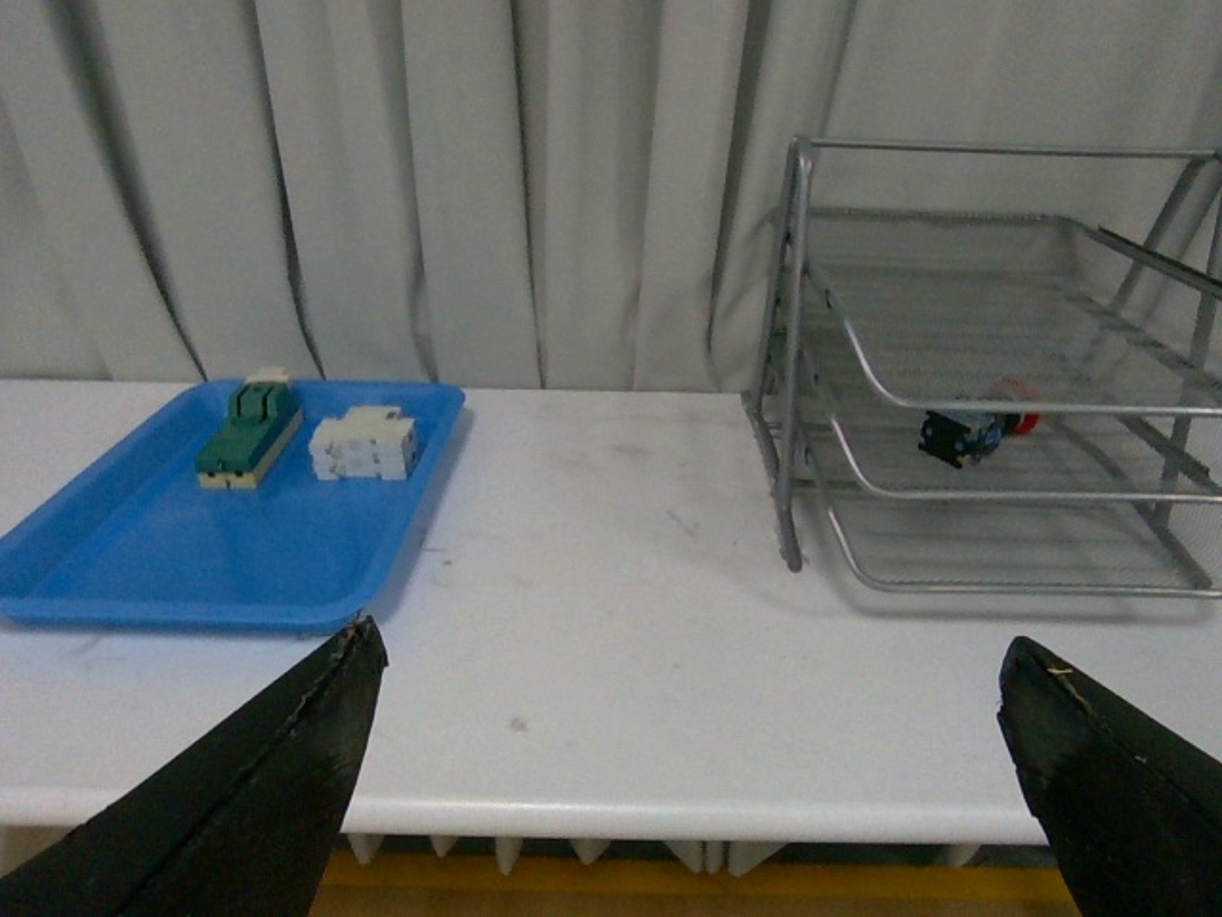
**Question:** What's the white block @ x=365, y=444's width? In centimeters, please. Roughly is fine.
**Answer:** 9 centimeters

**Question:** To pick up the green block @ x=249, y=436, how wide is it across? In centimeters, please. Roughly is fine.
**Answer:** 6 centimeters

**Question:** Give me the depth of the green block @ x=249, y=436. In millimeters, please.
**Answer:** 630 millimeters

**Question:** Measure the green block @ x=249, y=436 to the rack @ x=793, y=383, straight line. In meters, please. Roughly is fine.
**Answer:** 0.44 meters

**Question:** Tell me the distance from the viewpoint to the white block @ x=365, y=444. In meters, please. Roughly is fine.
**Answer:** 0.61 meters

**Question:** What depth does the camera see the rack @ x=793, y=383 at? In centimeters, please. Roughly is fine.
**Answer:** 55 centimeters

